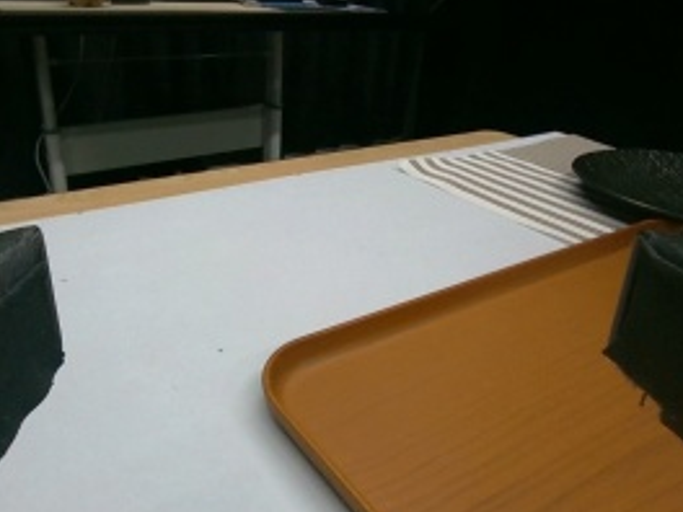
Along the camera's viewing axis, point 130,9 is 45.1 inches out.
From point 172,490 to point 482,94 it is 45.2 inches.
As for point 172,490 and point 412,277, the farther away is point 412,277.
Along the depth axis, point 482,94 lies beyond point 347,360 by 36.7 inches.
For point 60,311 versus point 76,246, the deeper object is point 76,246.
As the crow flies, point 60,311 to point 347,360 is 6.2 inches.
